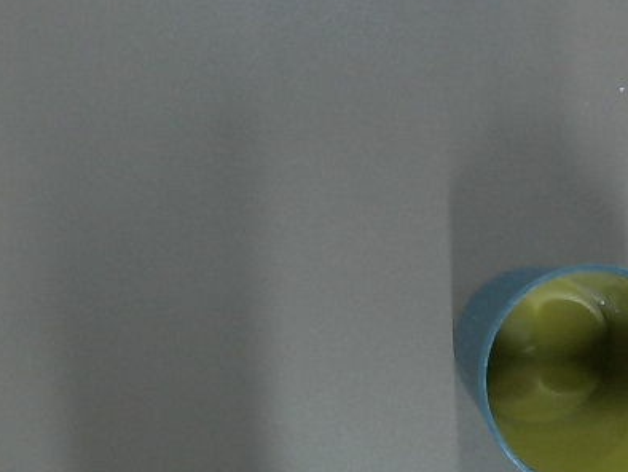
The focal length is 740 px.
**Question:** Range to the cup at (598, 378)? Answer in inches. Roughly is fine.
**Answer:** approx. 14 in

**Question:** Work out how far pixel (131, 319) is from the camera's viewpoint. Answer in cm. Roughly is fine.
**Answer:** approx. 36 cm

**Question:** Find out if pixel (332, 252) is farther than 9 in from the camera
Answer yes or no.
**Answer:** yes

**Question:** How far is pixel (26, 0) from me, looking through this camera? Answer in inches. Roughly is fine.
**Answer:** approx. 14 in

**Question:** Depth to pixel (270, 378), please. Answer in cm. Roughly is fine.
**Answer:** approx. 35 cm

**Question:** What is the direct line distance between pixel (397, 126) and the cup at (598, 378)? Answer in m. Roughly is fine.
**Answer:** approx. 0.16 m

